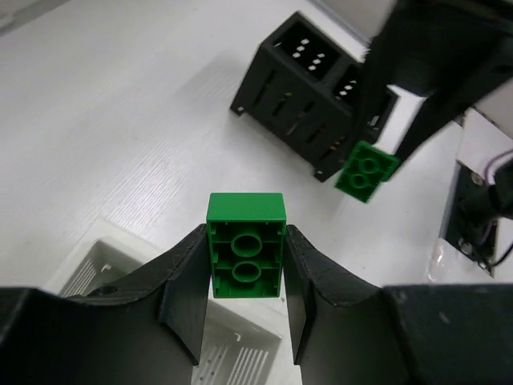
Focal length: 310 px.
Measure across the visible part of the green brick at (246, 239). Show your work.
Physical size ~ 5.1 cm
Opposite edges: (246, 193), (246, 297)
Apparent size = 297 - 193 = 104 px
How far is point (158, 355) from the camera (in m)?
0.072
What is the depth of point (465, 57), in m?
0.194
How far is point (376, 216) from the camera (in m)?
0.516
